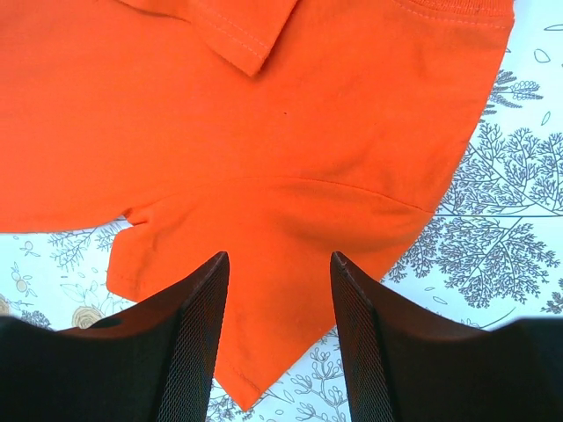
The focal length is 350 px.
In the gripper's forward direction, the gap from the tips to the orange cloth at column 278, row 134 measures 4 inches.
